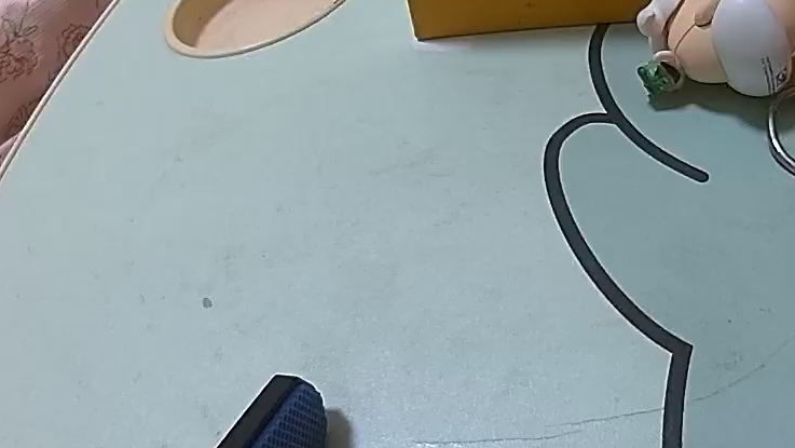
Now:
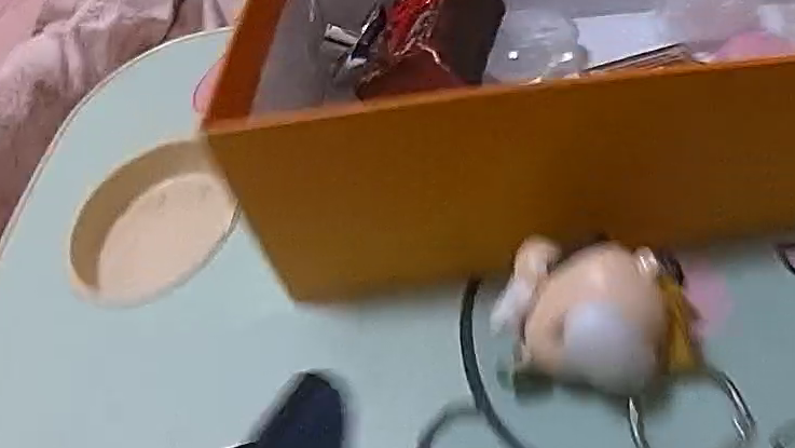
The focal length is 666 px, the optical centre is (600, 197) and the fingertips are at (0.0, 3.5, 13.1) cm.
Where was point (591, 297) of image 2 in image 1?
out of view
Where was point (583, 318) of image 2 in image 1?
[733, 2]
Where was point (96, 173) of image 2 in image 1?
out of view
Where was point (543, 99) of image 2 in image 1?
out of view
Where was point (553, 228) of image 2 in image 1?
out of view
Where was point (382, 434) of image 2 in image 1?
[509, 139]
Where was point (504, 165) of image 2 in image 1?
out of view
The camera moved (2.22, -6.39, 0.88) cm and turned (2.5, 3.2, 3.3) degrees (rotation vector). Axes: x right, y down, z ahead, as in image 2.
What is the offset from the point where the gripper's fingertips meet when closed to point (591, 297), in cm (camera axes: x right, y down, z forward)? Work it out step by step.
Same point in image 1: out of view, so can't triangulate
Estimated depth ≈ 14.0 cm
Right of the camera = (x − centre x) × depth ÷ focal length = (591 − 600) × 14.0 ÷ 666 = -0.2 cm
Down from the camera = (y − centre y) × depth ÷ focal length = (297 − 197) × 14.0 ÷ 666 = 2.1 cm
Offset = (right, down, depth) − fingertips = (-0.2, 2.1, 14.0) − (0.0, 3.5, 13.1) = (-0.2, -1.4, 0.9) cm
Is that point where the fingertips would close? maybe
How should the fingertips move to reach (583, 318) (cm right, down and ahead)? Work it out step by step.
Same point in image 1: (733, 2)
Lens distortion: small
Without the rotation = (733, 2) rotated by (-2.5, -3.2, -3.3) degrees = (683, 29)
Disparity in y = 29 − 318 = -289 px
Pixels from centre = 29 − 197 = -168 px
Depth = (focal length × move down − pixels from centre × move ahead) ÷ disparity = (666 × (-6.39) − (-168) × 0.88) ÷ (-289) = (-4255.74 − (-147.84)) ÷ (-289) = -4107.9 ÷ (-289) = 14.2 cm
Right of the camera = (x − centre x) × depth ÷ focal length = (583 − 600) × 14.2 ÷ 666 = -0.4 cm
Down from the camera = (y − centre y) × depth ÷ focal length = (318 − 197) × 14.2 ÷ 666 = 2.6 cm
Offset = (right, down, depth) − fingertips = (-0.4, 2.6, 14.2) − (0.0, 3.5, 13.1) = (-0.4, -0.9, 1.1) cm
Is that point where the fingertips would close? maybe
